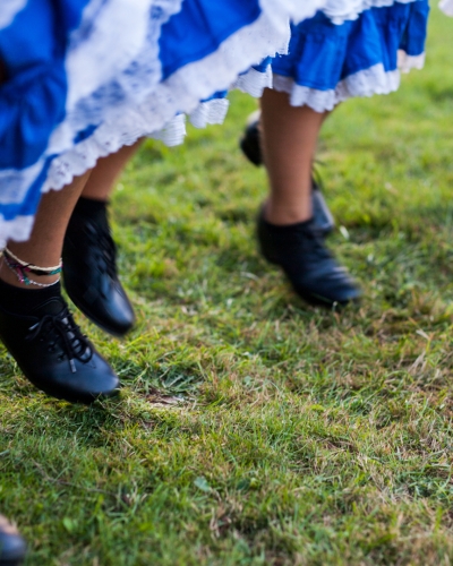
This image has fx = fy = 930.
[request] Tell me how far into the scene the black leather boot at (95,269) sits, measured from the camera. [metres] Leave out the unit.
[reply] 1.44
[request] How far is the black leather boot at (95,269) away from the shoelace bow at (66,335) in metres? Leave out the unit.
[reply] 0.13
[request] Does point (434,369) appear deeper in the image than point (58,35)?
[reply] yes
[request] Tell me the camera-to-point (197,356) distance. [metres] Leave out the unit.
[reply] 1.52
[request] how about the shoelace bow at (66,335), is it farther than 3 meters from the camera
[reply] no
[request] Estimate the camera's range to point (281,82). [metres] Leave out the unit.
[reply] 1.54
